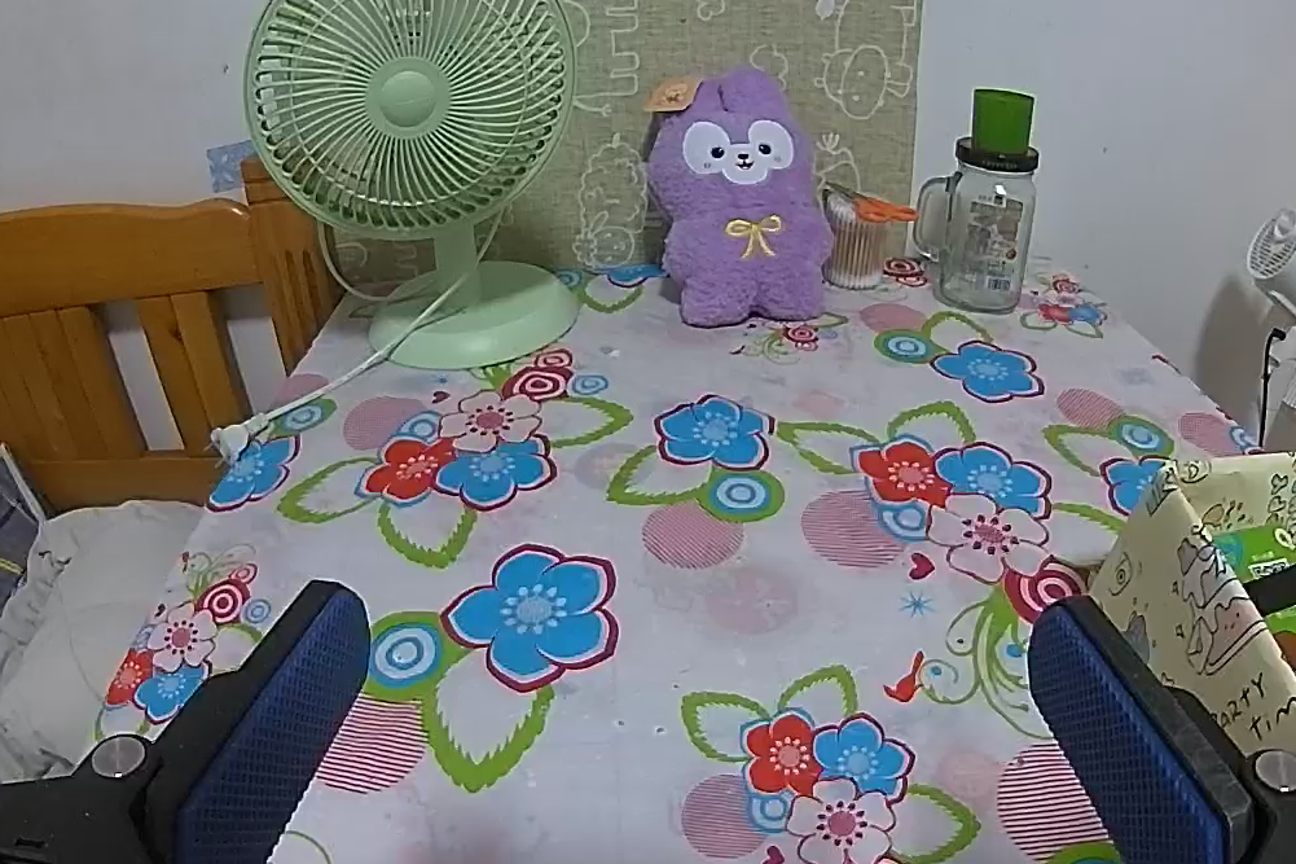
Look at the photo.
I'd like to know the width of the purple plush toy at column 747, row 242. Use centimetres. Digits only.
12.1

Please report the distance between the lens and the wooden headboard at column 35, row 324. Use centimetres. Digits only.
64.7

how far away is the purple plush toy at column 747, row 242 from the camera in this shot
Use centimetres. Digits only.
61.0

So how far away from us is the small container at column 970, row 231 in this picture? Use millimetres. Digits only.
629

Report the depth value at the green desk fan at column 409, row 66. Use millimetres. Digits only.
432

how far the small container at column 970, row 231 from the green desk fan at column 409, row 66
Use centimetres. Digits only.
45.0

